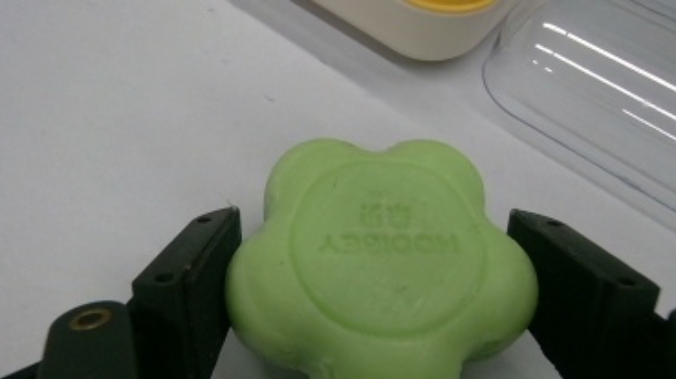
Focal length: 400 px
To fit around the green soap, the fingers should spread 0.055 metres.
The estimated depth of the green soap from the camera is 0.067 metres.
